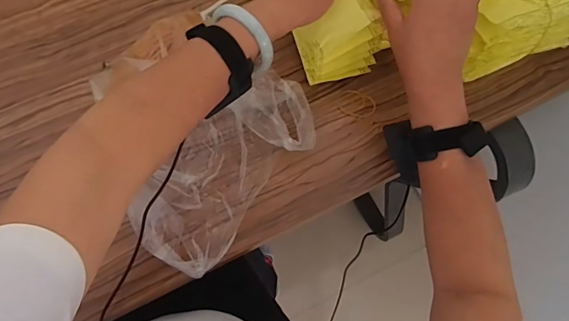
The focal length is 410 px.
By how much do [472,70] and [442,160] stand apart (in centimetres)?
17.8

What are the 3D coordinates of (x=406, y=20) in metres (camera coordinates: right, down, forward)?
(0.129, -0.147, 0.431)

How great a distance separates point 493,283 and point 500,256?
26 millimetres

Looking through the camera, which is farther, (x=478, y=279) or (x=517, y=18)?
(x=517, y=18)

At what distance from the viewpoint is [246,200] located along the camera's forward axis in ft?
1.557

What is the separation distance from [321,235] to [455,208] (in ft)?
2.690

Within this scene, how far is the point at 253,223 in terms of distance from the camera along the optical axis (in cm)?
47.5

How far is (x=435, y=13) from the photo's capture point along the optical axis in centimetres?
41.4

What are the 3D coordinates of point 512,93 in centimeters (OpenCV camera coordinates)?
(30.3, -8.9, 54.4)

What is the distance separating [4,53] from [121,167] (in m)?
0.375

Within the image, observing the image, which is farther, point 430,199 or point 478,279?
point 430,199

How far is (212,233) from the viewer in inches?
18.20

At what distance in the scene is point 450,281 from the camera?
40.3 cm

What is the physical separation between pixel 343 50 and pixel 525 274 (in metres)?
0.779

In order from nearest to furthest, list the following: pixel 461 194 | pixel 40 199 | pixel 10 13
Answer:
1. pixel 40 199
2. pixel 461 194
3. pixel 10 13

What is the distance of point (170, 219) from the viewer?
0.465 meters

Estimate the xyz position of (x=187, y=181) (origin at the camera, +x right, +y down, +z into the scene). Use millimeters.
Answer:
(-109, 24, 460)

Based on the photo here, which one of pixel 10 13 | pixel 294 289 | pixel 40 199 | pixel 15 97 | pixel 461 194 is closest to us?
pixel 40 199

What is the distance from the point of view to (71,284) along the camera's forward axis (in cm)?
26.9

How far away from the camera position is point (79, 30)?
57.3 centimetres

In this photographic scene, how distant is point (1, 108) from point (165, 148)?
30.6 cm

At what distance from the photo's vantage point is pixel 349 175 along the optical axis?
0.503 meters

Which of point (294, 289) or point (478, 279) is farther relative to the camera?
point (294, 289)
